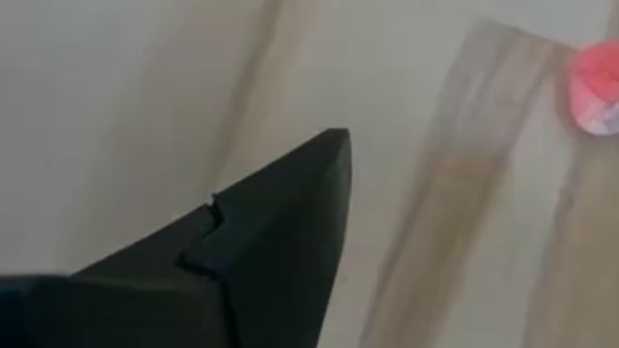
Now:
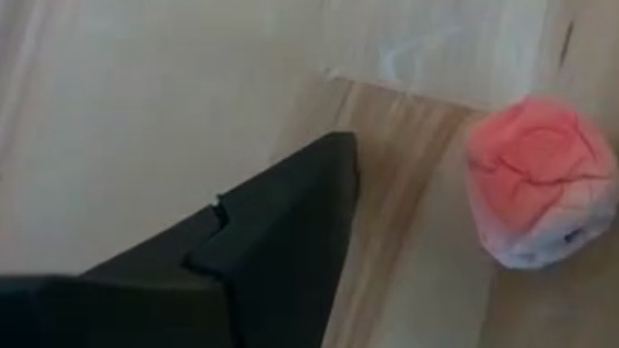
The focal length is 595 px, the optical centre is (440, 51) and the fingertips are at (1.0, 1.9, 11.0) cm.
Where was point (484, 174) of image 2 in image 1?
[583, 74]
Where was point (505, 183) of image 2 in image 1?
[598, 78]
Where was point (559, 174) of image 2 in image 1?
out of view
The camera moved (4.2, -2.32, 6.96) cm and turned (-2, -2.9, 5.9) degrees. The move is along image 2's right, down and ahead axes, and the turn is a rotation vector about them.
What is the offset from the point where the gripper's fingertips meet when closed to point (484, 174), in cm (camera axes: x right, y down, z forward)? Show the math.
Same point in image 1: (583, 74)
Lens distortion: small
Without the rotation = (583, 74) rotated by (2, 2.9, -5.9) degrees = (616, 37)
Parallax in y = 37 − 174 = -137 px
Pixels from centre = 37 − 51 = -14 px
Depth = (focal length × move down − pixels from centre × move ahead) / parallax = (595 × (-2.32) − (-14) × 6.96) / (-137) = (-1380.4 − (-97.44)) / (-137) = -1282.96 / (-137) = 9.4 cm
Right of the camera = (x − centre x) × depth / focal length = (484 − 440) × 9.4 / 595 = 0.7 cm
Down from the camera = (y − centre y) × depth / focal length = (174 − 51) × 9.4 / 595 = 1.9 cm
From the fingertips = (right, down, depth) − fingertips = (0.7, 1.9, 9.4) − (1.0, 1.9, 11.0) = (-0.3, 0.0, -1.6) cm
Between the fingers? yes
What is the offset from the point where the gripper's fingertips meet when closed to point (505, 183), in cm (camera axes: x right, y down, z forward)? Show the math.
Same point in image 1: (598, 78)
Lens distortion: small
Without the rotation = (598, 78) rotated by (2, 2.9, -5.9) degrees = (631, 39)
Parallax in y = 39 − 183 = -144 px
Pixels from centre = 39 − 51 = -12 px
Depth = (focal length × move down − pixels from centre × move ahead) / parallax = (595 × (-2.32) − (-12) × 6.96) / (-144) = (-1380.4 − (-83.52)) / (-144) = -1296.88 / (-144) = 9.0 cm
Right of the camera = (x − centre x) × depth / focal length = (505 − 440) × 9.0 / 595 = 1.0 cm
Down from the camera = (y − centre y) × depth / focal length = (183 − 51) × 9.0 / 595 = 2.0 cm
From the fingertips = (right, down, depth) − fingertips = (1.0, 2.0, 9.0) − (1.0, 1.9, 11.0) = (0.0, 0.1, -2.0) cm
Between the fingers? yes
